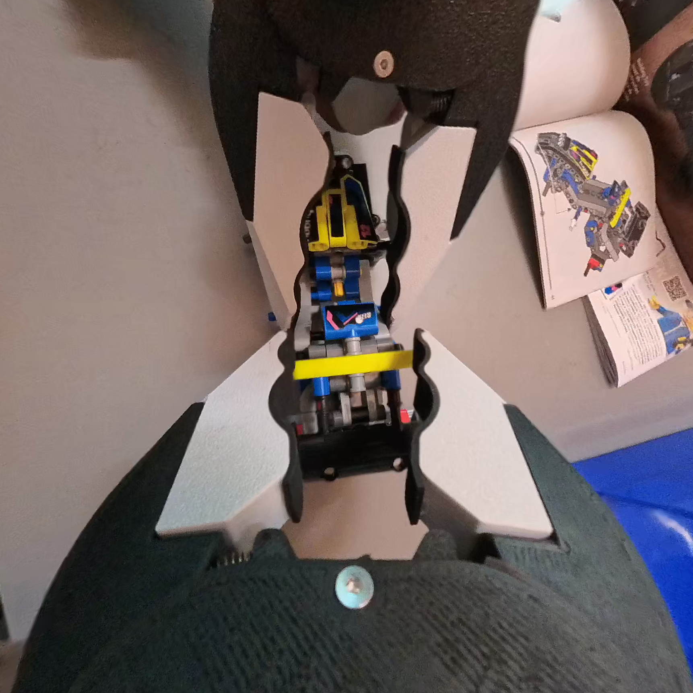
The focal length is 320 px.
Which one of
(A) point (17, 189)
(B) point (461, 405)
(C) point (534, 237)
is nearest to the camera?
(B) point (461, 405)

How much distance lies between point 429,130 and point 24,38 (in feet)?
0.73

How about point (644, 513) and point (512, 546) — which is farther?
point (644, 513)

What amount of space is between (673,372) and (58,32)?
0.47 m

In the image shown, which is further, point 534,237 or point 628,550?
point 534,237

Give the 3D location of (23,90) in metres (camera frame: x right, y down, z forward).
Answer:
(-0.168, -0.133, 0.181)

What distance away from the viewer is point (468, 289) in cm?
22.9

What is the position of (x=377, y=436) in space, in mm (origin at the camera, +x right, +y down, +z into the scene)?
(15, 41, 144)

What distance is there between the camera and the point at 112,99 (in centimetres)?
18.9

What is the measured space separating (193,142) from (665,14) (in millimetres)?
306

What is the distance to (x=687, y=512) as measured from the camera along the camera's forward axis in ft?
0.49

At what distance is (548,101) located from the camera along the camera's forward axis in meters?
0.23

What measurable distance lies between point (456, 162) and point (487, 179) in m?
0.01

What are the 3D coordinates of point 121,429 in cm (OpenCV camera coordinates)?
(-12.7, 4.8, 18.5)

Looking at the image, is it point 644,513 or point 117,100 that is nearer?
point 117,100

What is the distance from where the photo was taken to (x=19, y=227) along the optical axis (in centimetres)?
17.9

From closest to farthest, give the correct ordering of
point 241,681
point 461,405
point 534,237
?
point 241,681
point 461,405
point 534,237

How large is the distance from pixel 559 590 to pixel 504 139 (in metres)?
0.13

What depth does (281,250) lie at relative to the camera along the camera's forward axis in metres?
0.14

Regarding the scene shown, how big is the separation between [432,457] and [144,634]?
0.06 m

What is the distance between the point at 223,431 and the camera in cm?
8.1

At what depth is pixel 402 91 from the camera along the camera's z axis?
114 millimetres

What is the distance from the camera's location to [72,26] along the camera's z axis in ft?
0.61
